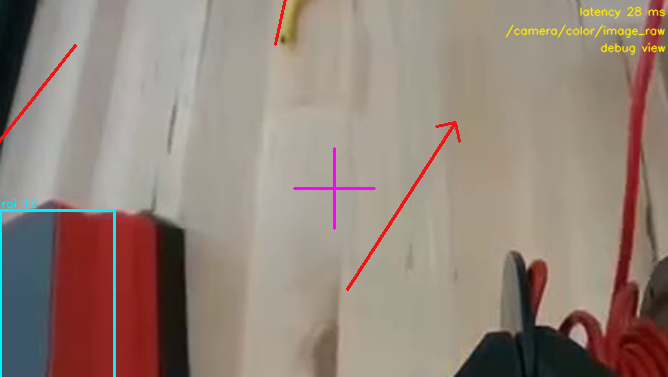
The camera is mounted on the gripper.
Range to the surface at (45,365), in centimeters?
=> 23.7 centimetres.
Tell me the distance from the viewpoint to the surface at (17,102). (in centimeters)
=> 41.9 centimetres.
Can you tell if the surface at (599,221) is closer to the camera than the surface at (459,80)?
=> Yes.
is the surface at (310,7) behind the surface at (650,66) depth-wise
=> Yes.
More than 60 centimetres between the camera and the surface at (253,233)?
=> No.
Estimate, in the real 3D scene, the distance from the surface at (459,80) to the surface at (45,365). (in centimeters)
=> 17.6 centimetres.
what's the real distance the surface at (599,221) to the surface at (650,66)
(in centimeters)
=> 5.7 centimetres.
